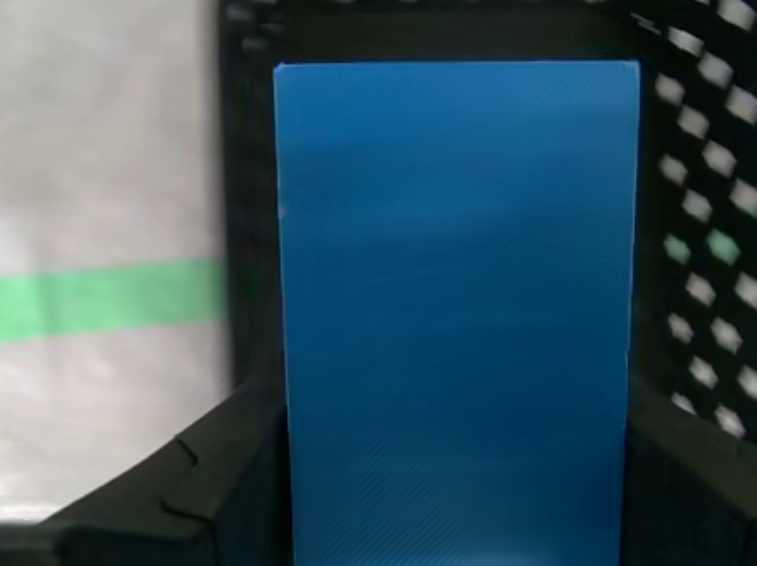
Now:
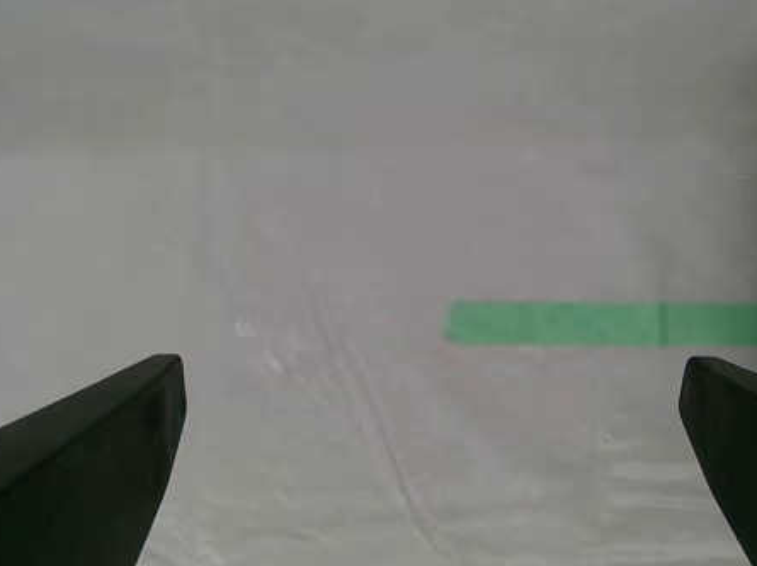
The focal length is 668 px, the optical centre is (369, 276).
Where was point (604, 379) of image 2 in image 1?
out of view
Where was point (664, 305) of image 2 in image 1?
[45, 275]
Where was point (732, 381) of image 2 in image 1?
on the gripper
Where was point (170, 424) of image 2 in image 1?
on the gripper
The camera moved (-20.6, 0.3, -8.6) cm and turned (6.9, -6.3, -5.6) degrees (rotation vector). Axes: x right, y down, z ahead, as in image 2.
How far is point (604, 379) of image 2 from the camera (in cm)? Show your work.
In image 1: out of view, so can't triangulate
Estimated depth ≈ 29.0 cm
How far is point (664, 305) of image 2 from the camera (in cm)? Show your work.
In image 1: (45, 275)
Lens distortion: small
Corrected for the turn = (45, 275) rotated by (-6.9, 6.3, 5.6) degrees = (128, 327)
Shift in x = 128 - 664 = -536 px
Pixels from centre = 128 - 369 = -241 px
Depth = (focal length * move right - pixels from centre * move ahead) / shift = (668 * (-20.6) - (-241) * (-8.6)) / (-536) = (-13760.8 - 2072.6) / (-536) = -15833.4 / (-536) = 29.5 cm
